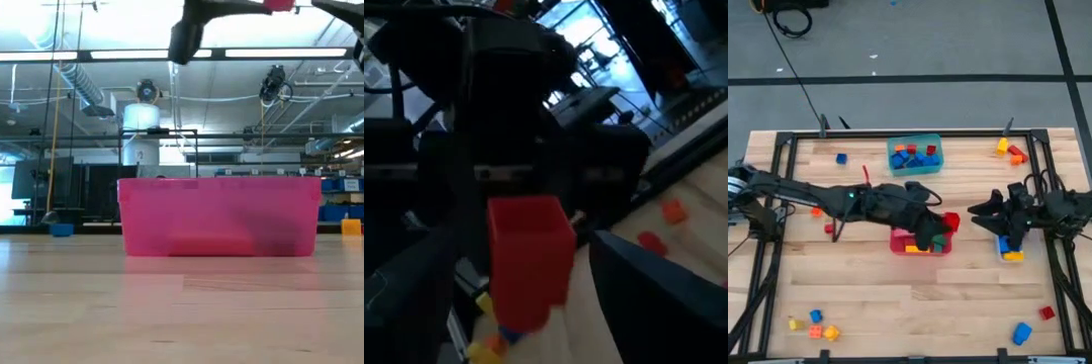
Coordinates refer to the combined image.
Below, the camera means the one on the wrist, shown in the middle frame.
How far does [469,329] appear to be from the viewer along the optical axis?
0.71m

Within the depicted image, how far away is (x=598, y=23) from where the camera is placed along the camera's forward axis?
3960 mm

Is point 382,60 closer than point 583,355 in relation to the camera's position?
Yes

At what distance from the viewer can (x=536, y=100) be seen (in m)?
0.23

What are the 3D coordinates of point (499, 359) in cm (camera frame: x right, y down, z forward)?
(-7.3, 27.1, 54.6)

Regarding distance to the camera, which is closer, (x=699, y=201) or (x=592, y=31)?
(x=699, y=201)

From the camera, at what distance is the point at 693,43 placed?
4.48 meters

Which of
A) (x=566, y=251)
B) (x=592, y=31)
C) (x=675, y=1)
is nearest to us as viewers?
(x=566, y=251)

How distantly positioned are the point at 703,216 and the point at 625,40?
364.5 centimetres

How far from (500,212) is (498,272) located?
2.3 centimetres

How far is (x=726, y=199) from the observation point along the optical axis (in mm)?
572

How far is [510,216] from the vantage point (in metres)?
0.14

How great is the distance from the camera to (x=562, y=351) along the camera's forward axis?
507 mm

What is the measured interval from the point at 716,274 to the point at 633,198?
10.44 inches

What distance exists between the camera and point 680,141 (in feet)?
2.66

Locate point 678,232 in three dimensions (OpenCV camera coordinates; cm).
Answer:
(19.5, 7.6, 57.4)

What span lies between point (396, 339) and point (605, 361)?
44.5 centimetres

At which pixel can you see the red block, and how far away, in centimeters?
(528, 250), 13.1 centimeters
